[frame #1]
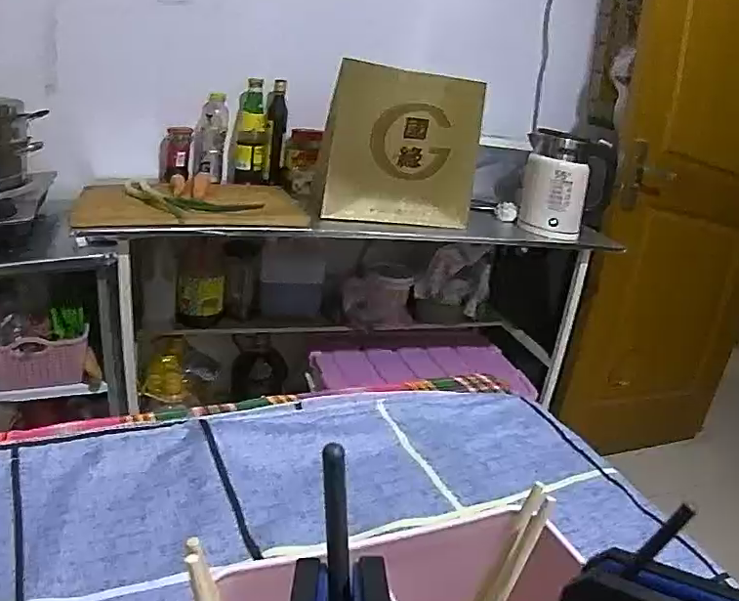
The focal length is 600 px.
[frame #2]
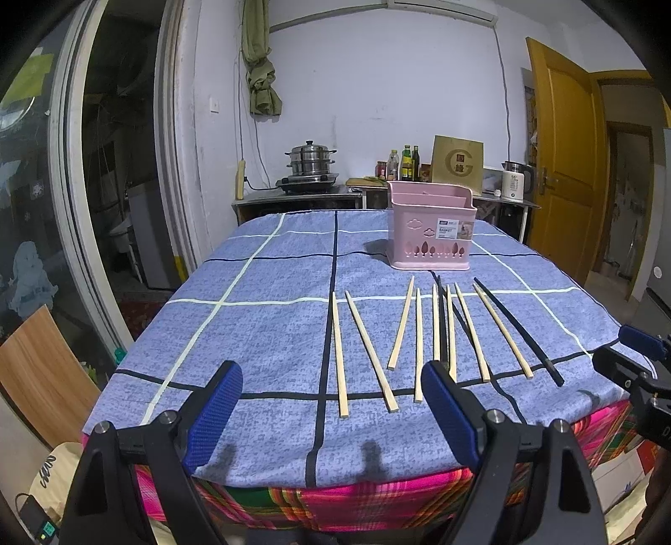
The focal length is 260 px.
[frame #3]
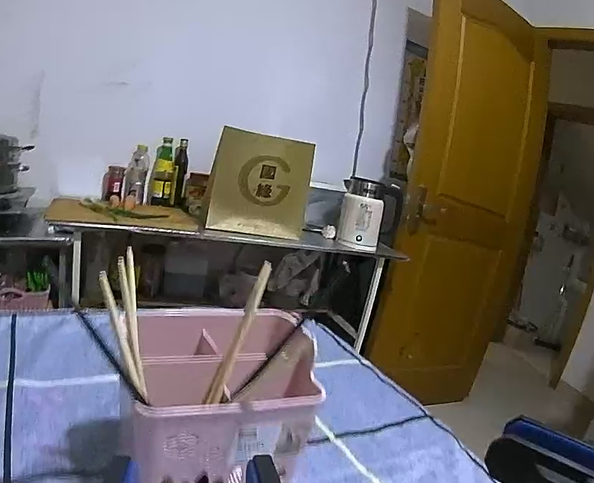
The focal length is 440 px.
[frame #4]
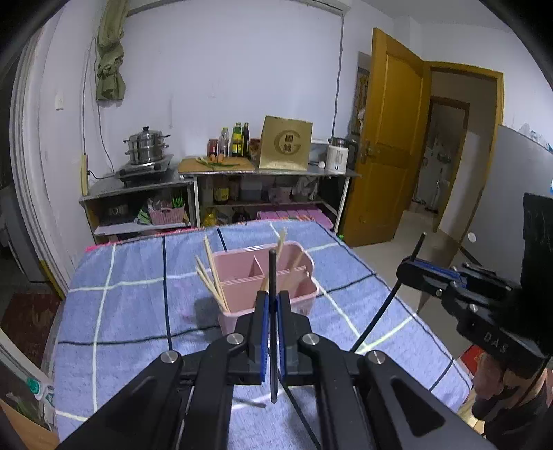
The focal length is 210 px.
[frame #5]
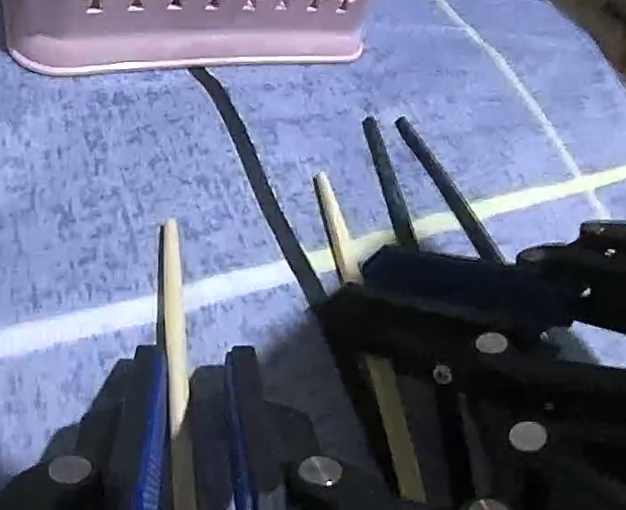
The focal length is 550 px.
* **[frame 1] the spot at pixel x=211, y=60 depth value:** 1.357 m
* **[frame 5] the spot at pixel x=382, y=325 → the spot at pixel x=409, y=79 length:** 0.134 m
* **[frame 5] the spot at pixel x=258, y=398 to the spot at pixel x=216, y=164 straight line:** 0.085 m
